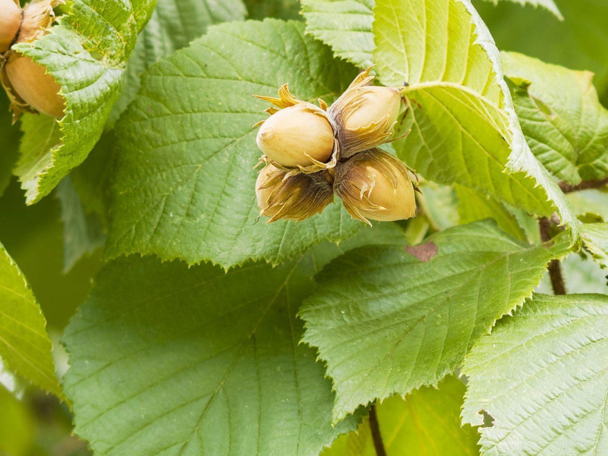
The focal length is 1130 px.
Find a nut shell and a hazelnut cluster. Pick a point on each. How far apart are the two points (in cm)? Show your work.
Nut shell: pixel (375, 187), depth ~ 26.2 cm
Hazelnut cluster: pixel (333, 156), depth ~ 26.1 cm
Difference in the image plane ~ 1.2 cm
Depth difference = 26.2 - 26.1 = 0.1 cm
Total distance = sqrt(difference in the image plane**2 + depth difference**2) = sqrt(1.2**2 + 0.1**2) = 1.2 cm
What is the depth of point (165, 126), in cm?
30.8
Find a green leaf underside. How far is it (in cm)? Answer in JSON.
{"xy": [454, 88], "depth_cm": 28.1}
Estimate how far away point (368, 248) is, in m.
0.311
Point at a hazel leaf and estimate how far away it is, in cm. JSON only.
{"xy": [417, 307], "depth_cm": 29.3}
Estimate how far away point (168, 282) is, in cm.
32.0
